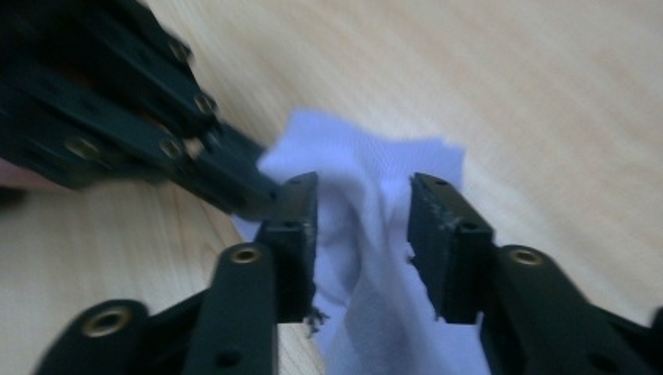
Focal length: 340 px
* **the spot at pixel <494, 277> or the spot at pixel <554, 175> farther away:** spot at pixel <554, 175>
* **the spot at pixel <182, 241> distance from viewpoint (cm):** 15.7
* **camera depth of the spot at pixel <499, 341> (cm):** 6.2
